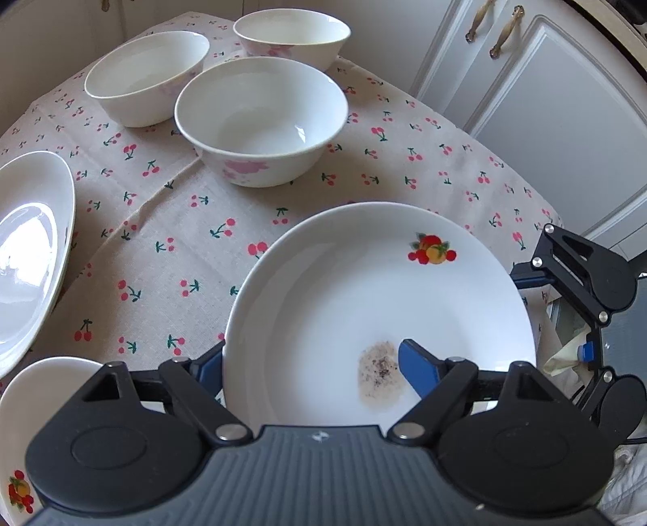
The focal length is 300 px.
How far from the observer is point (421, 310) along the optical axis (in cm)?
16.9

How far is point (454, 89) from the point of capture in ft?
1.74

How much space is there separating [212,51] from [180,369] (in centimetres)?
34.2

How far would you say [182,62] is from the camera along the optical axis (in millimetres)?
208

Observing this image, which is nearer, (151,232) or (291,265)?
(291,265)

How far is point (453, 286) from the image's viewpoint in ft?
0.55

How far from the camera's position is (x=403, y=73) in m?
0.58

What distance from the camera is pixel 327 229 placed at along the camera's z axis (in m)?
0.15

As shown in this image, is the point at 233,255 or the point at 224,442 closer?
the point at 224,442

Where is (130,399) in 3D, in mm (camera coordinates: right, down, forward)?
(-54, 36, 67)

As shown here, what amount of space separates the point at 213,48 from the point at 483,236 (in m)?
0.35

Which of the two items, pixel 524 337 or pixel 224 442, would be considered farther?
pixel 524 337

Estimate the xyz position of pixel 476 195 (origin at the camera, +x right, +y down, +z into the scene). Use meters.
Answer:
(0.136, -0.067, 0.233)

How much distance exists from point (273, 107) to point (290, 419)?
0.21 metres

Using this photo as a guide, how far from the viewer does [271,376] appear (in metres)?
0.14

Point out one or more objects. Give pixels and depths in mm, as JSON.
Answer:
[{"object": "large white fruit-printed plate", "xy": [364, 291], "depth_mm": 167}]

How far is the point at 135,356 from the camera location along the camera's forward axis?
0.475 ft

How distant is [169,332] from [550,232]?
0.25m
